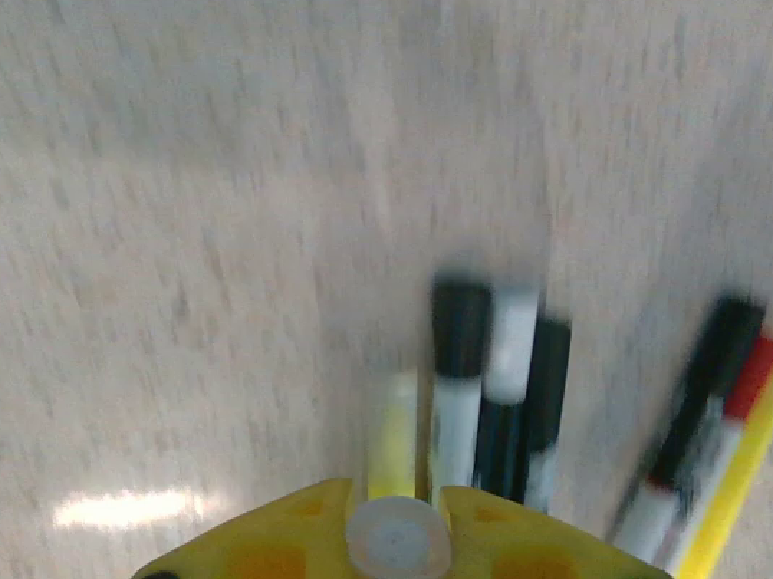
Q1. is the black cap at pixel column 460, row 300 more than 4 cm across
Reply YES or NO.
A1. NO

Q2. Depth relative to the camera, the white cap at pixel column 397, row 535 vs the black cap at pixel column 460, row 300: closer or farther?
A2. closer

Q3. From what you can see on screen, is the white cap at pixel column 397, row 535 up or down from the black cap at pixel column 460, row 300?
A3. down

